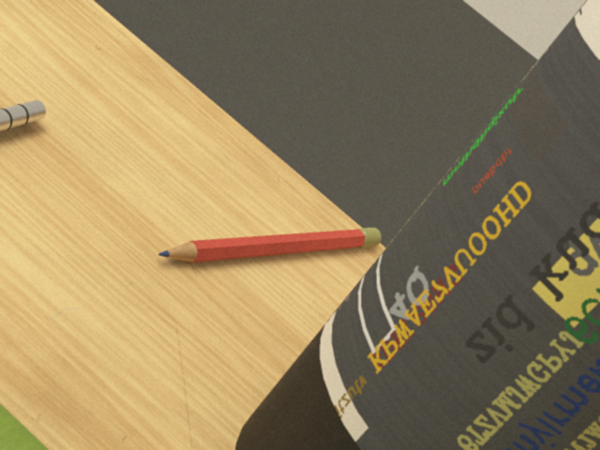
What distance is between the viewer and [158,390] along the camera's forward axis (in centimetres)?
25.7

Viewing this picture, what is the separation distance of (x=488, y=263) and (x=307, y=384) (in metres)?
0.059

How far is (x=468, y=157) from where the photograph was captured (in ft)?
0.701

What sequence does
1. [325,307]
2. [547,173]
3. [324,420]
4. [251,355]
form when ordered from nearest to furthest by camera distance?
1. [547,173]
2. [324,420]
3. [251,355]
4. [325,307]

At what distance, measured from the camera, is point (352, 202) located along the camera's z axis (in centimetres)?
249.1

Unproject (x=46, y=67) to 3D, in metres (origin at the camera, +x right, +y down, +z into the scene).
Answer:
(-0.086, -0.053, 0.345)

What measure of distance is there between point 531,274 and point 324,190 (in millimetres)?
2270

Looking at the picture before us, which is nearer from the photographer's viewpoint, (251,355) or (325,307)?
(251,355)

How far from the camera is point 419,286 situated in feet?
0.689

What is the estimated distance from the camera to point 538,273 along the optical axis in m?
0.190

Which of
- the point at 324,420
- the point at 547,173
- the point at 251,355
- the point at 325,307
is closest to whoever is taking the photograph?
the point at 547,173

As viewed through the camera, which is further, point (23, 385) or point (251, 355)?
point (251, 355)

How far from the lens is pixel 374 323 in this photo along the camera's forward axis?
0.718ft

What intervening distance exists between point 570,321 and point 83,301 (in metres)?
0.132

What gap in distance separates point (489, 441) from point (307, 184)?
19.8 cm

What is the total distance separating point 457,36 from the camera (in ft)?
13.676

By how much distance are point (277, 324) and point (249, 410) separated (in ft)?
0.136

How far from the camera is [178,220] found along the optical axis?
0.320 meters

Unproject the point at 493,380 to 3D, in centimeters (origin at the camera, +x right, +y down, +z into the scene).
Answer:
(3.7, 3.0, 19.8)

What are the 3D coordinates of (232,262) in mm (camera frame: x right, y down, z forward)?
(-21, 12, 319)

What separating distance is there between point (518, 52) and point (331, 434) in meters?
4.487

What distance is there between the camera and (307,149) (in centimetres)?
257.9

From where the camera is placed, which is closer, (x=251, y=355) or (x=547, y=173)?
(x=547, y=173)
